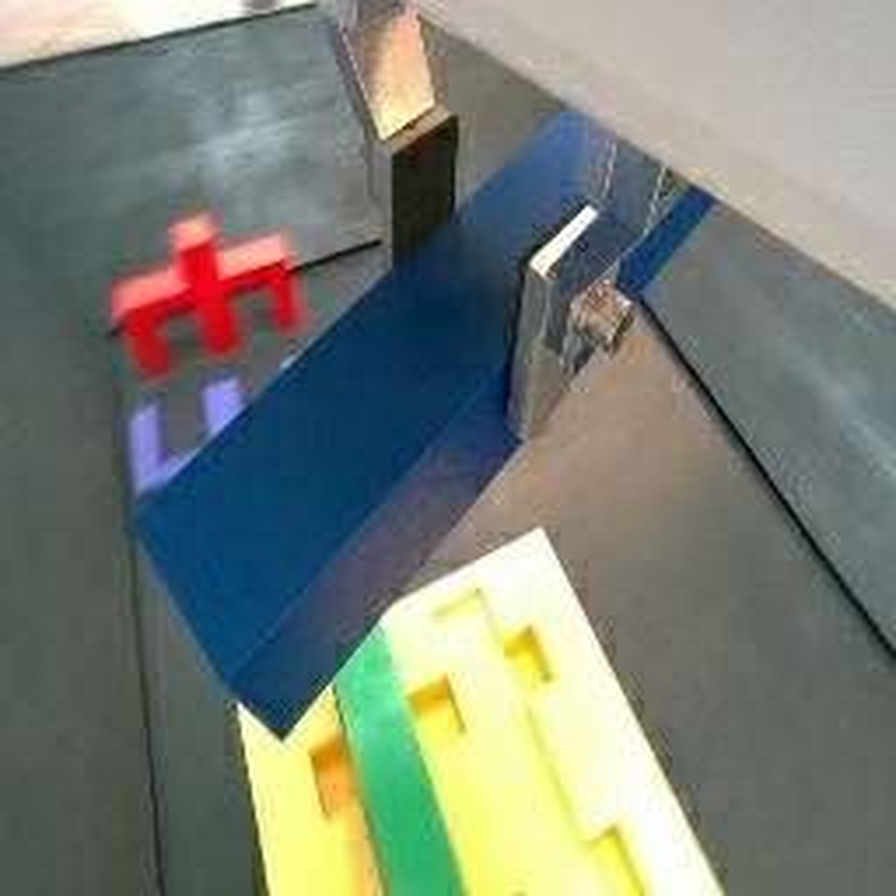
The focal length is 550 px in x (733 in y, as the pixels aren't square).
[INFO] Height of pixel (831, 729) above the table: 0.0 cm
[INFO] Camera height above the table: 40.6 cm
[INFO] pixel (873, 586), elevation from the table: 1.6 cm
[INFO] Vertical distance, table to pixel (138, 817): 1.7 cm
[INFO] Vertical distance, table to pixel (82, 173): 9.1 cm
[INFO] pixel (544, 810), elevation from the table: 4.9 cm
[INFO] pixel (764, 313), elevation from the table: 5.3 cm
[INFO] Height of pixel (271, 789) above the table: 5.4 cm
